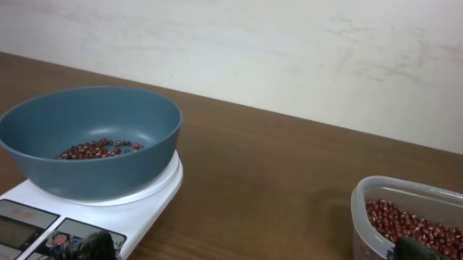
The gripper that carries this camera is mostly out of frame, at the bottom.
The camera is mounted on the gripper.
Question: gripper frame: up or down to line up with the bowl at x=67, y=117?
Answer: Down.

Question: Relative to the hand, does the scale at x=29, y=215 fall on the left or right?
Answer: Left.

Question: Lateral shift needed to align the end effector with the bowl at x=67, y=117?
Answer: Left 22.9 centimetres.

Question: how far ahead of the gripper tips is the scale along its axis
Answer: Around 15.1 centimetres.

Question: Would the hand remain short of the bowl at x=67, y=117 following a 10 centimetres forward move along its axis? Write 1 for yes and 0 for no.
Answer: 1

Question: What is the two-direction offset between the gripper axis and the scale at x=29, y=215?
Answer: Left 22.1 centimetres, down 10.8 centimetres.

